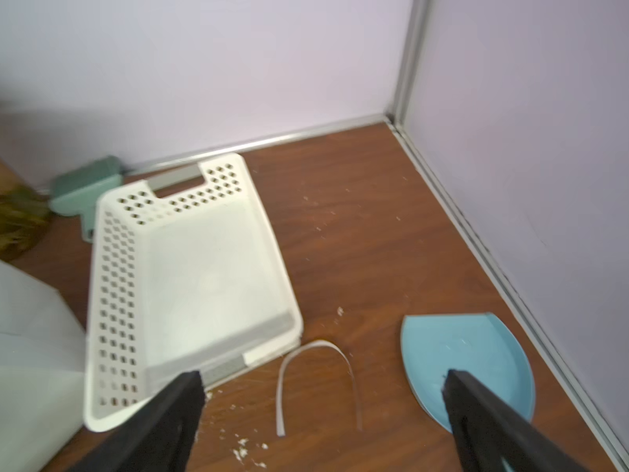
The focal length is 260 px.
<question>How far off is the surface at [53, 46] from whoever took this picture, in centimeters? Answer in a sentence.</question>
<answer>The distance between the lens and the surface at [53, 46] is 38.7 centimeters.</answer>
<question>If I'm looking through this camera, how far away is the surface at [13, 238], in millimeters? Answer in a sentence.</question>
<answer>From the lens, the surface at [13, 238] is about 429 millimeters away.</answer>
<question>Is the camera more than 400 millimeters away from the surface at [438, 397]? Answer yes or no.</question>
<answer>no</answer>
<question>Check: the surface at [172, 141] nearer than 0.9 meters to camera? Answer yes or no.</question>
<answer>yes</answer>
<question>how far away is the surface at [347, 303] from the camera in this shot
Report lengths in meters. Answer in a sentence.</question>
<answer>The distance between the lens and the surface at [347, 303] is 0.381 meters.</answer>
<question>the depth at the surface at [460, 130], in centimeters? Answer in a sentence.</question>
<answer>The surface at [460, 130] is at a depth of 45.6 centimeters.</answer>
